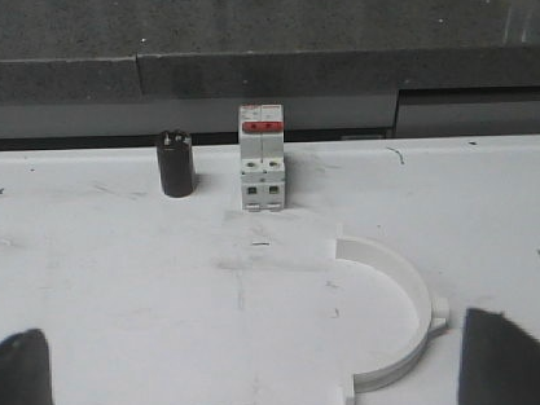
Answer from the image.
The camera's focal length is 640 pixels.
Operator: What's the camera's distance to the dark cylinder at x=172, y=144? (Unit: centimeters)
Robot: About 51.1 centimeters.
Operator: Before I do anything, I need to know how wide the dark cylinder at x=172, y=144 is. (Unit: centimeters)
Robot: About 2.8 centimeters, judging by the image.
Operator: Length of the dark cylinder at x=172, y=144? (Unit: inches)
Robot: 2.2 inches, roughly.
